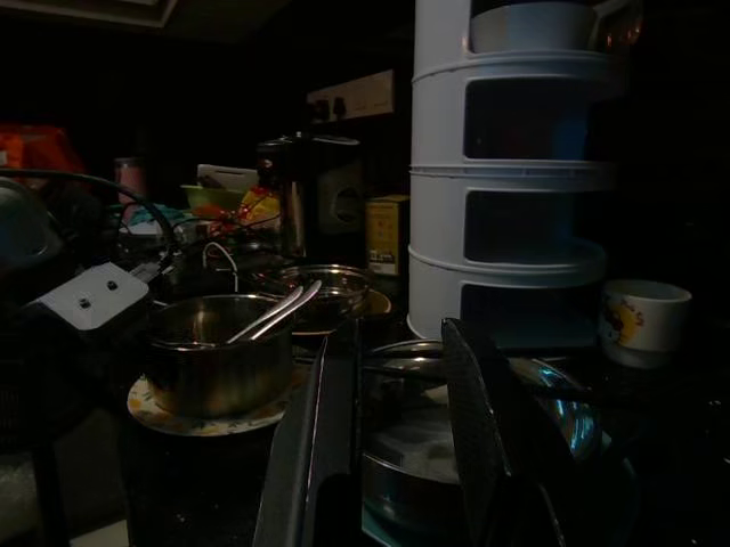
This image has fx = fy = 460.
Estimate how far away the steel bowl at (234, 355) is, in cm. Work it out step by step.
True span ~ 12.2 cm
Edge pixels: (149, 359), (290, 353)
Apparent span = sqrt((290 - 149)**2 + (359 - 353)**2) = 141 px
Depth = focal length * true span / apparent span = 460 * 12.2 / 141 = 39.8 cm
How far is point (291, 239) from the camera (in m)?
0.858
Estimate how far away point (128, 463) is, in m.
0.358
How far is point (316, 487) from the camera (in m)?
0.063
